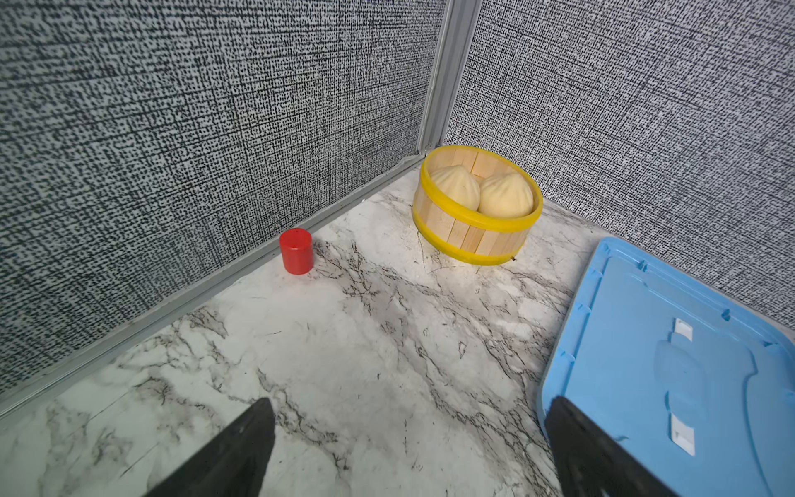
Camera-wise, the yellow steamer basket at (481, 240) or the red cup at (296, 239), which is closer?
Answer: The nearer one is the red cup.
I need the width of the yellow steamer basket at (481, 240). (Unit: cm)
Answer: Somewhere near 14cm.
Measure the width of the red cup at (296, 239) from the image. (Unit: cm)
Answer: 3cm, roughly.
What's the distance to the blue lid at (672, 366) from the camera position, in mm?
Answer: Estimated at 296mm.
